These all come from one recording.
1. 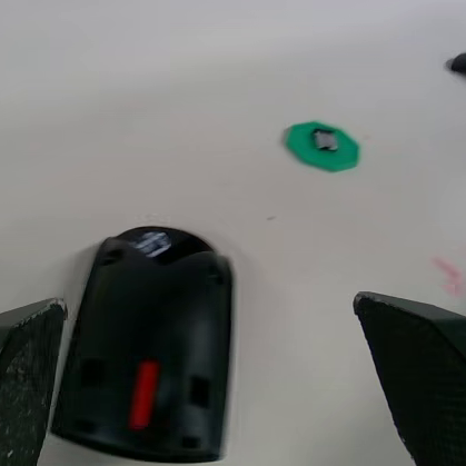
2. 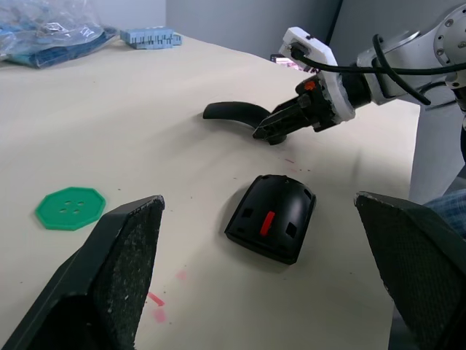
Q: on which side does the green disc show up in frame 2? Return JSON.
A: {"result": "left"}
